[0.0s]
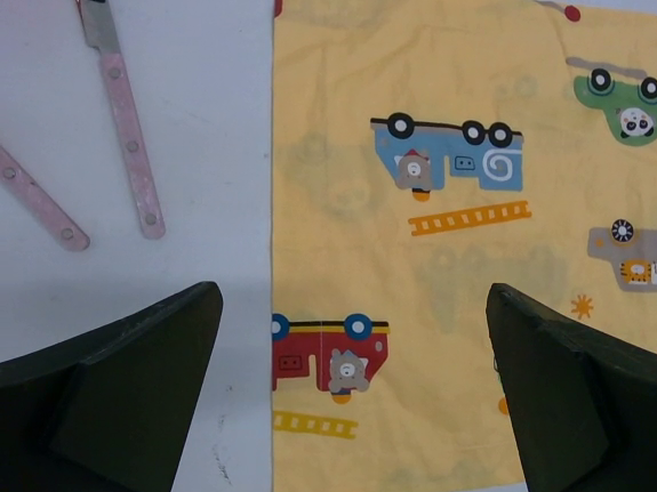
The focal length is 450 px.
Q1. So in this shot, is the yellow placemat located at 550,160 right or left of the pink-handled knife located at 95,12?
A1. right

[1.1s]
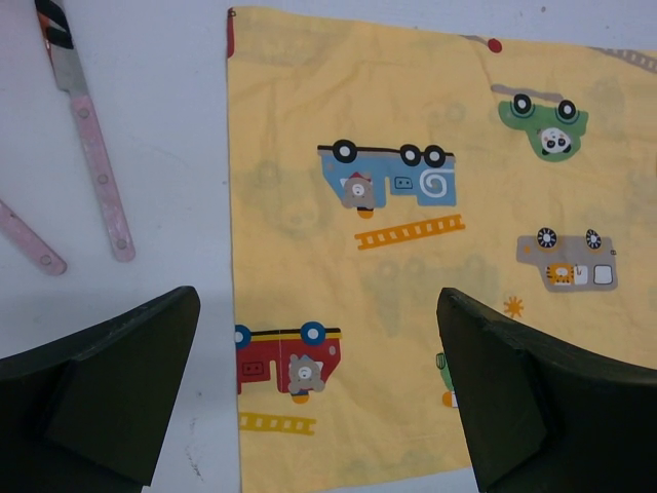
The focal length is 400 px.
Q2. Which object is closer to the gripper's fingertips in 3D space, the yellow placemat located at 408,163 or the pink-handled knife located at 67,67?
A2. the yellow placemat

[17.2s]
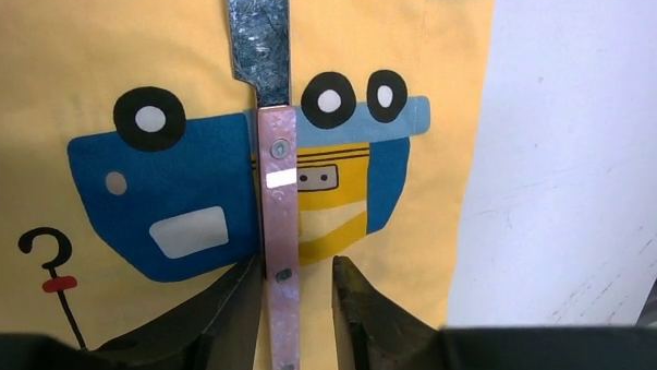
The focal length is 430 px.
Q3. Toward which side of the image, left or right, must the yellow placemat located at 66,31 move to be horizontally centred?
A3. right

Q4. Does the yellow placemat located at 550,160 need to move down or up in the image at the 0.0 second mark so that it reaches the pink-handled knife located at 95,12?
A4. up

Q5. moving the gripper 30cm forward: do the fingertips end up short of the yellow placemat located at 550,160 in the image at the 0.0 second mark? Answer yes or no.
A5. no

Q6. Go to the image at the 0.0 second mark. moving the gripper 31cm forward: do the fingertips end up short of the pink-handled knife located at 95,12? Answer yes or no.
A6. no

